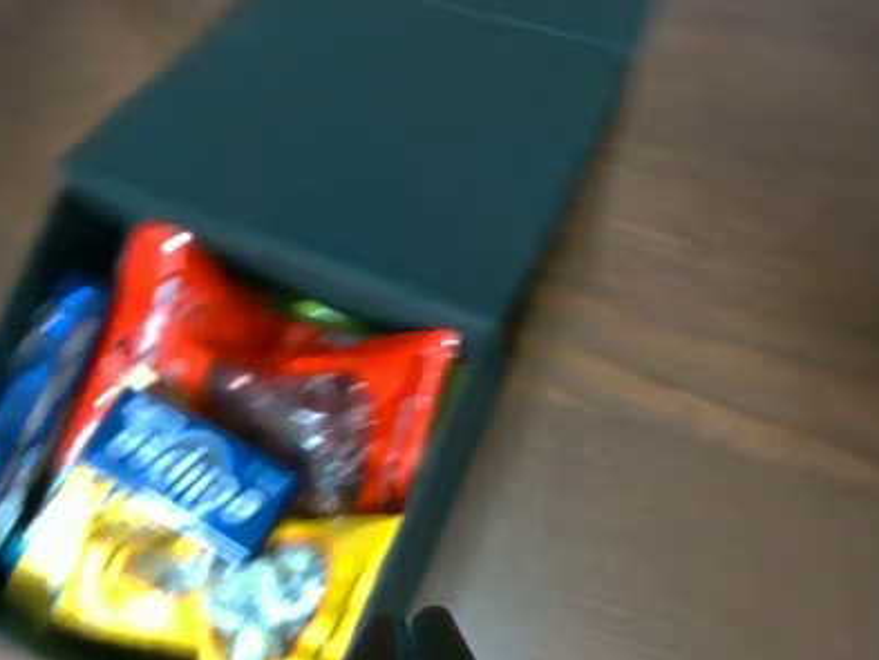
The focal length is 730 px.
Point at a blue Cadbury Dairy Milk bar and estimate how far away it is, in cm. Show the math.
Location: (218, 484)
Endpoints: (101, 425), (276, 525)
Span in pixels = sqrt((276 - 101)^2 + (525 - 425)^2) = 202 px
Actual span: about 7.8 cm
Distance from the camera = focal length * actual span / span in pixels = 730 * 7.8 / 202 = 28.2 cm
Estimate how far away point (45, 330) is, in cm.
31.4
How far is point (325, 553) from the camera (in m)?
0.272
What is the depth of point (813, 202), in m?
0.319
